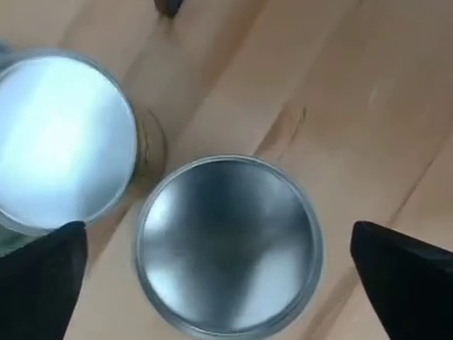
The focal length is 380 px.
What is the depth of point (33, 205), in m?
0.141
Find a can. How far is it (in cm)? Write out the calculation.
Location: (60, 148)
Edges: (4, 62), (100, 216)
Span in the image = sqrt((100 - 4)^2 + (216 - 62)^2) = 181 px
Actual span ≈ 6.7 cm
Distance from the camera = focal length * actual span / span in the image = 380 * 6.7 / 181 = 14.1 cm
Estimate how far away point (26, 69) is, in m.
0.139
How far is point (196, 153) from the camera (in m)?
0.228
